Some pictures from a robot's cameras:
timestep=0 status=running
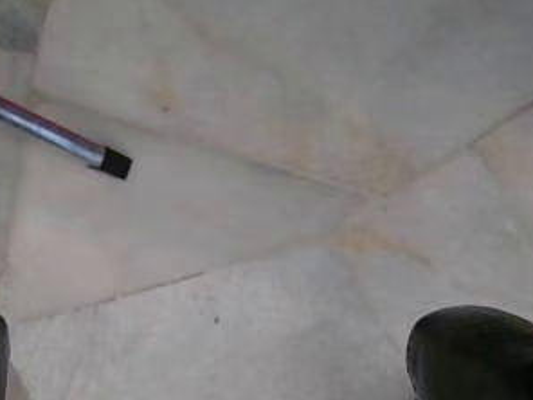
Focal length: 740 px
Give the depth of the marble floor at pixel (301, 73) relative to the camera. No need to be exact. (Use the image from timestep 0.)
27 inches
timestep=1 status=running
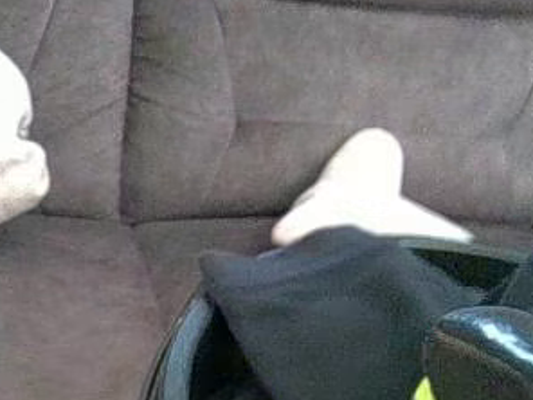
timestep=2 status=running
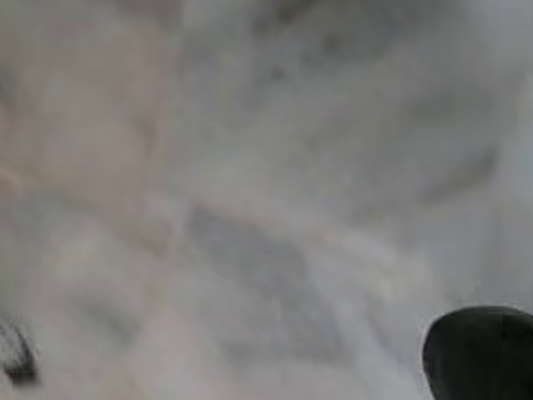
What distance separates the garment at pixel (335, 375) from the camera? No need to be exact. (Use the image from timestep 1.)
11 inches
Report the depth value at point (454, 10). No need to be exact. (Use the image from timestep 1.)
43 inches
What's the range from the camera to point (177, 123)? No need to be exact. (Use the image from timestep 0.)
27 inches
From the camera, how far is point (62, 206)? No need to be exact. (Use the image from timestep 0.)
27 inches
